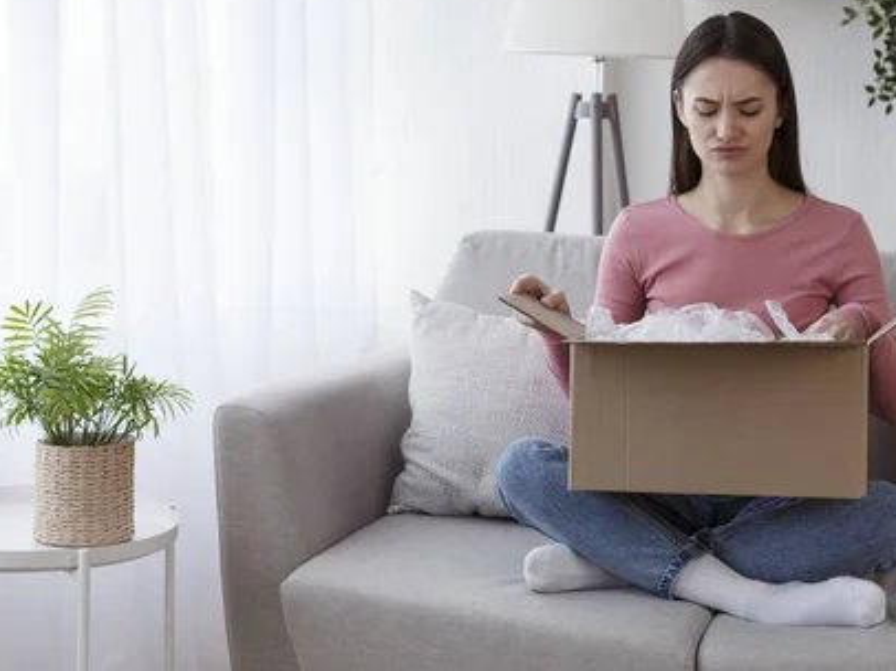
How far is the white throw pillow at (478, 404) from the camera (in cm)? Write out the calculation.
Opposite edges: (463, 305), (463, 516)
Actual size ≈ 30.9 cm
Apparent size = 516 − 305 = 211 px
Focal length ≈ 1720 px
Depth = focal length × actual size / apparent size = 1720 × 30.9 / 211 = 251.9 cm
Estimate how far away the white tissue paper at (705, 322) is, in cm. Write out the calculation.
Opposite edges: (583, 322), (829, 339)
Actual size ≈ 30.1 cm
Apparent size = √((829 − 583)² + (339 − 322)²) = 247 px
Depth = focal length × actual size / apparent size = 1720 × 30.1 / 247 = 209.6 cm
